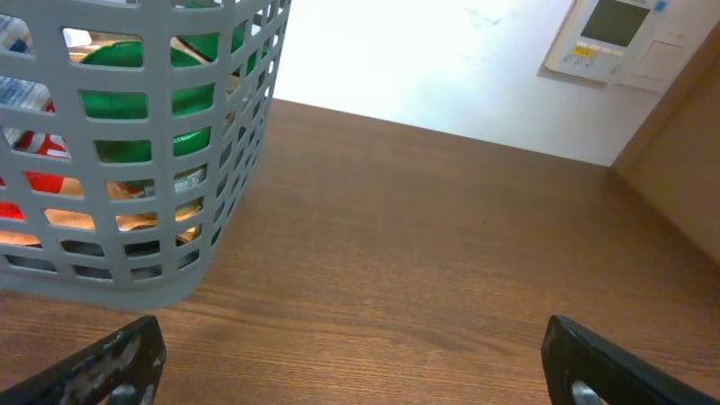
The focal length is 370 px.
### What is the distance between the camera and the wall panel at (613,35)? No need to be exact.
around 0.56 m

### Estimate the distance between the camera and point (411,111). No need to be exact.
around 0.62 m

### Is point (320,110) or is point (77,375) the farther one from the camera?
point (320,110)

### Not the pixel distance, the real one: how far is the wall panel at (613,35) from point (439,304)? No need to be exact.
around 0.53 m

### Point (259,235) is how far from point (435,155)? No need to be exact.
around 0.32 m

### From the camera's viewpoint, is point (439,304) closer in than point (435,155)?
yes

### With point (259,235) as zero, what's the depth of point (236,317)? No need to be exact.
around -0.07 m

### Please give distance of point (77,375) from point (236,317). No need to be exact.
around 0.21 m

